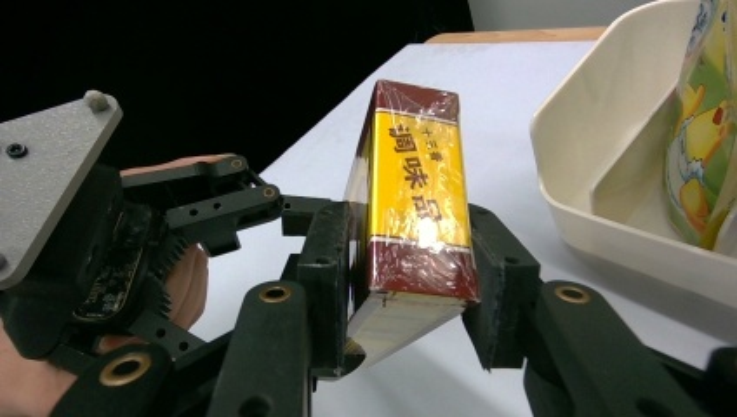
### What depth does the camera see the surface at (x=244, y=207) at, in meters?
0.165 meters

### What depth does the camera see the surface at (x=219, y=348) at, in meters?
0.068 meters

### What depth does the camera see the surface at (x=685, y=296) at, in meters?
0.200 meters

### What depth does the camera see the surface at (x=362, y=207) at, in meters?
0.088 meters

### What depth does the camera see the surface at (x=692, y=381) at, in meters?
0.060 meters

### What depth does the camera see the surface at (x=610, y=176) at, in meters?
0.202 meters

